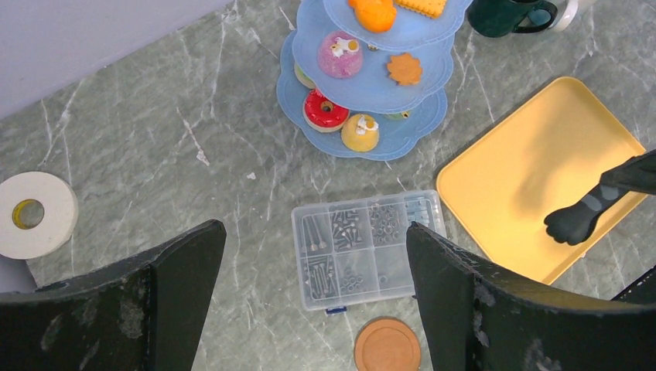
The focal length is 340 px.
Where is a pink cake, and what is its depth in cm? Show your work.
Position in the image: (340, 50)
Opposite edges: (320, 45), (361, 66)
Size in pixels = sqrt((361 - 320)^2 + (66 - 45)^2) = 46 px
True size ≈ 5.5 cm
Depth = focal length * true size / size in pixels = 340 * 5.5 / 46 = 40.7 cm
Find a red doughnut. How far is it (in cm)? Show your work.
Position in the image: (324, 115)
Opposite edges: (304, 102), (341, 125)
Size in pixels = sqrt((341 - 304)^2 + (125 - 102)^2) = 44 px
True size ≈ 6.4 cm
Depth = focal length * true size / size in pixels = 340 * 6.4 / 44 = 49.5 cm
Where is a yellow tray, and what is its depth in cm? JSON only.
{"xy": [534, 165], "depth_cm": 51.1}
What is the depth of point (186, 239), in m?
0.114
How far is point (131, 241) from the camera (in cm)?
46.6
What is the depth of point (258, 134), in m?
0.503
